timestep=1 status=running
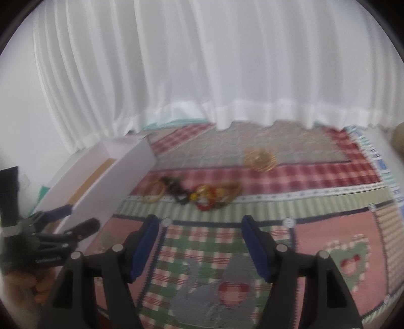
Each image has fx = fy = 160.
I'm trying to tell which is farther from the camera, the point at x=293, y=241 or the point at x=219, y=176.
point at x=219, y=176
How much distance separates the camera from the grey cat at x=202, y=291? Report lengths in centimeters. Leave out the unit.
19.0
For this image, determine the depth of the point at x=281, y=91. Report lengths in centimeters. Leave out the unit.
43.4
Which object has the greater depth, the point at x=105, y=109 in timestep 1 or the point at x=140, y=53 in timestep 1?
point at x=105, y=109 in timestep 1
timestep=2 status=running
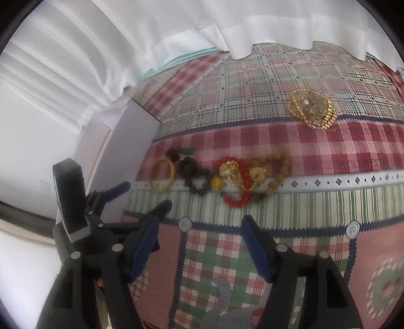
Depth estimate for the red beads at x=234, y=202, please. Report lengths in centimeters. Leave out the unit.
19.8
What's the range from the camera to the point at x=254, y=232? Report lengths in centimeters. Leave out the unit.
9.1
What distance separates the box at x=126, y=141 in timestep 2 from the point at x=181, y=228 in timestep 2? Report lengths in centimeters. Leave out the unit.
19.3
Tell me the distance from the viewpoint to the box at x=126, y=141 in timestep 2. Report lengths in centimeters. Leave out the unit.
27.7
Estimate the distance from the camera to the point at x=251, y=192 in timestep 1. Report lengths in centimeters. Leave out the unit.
31.4
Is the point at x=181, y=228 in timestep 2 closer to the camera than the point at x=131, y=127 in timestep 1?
yes
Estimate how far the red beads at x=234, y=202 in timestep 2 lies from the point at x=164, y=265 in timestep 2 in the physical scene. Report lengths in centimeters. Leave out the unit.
15.6
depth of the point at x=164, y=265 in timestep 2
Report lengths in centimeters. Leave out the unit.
22.0
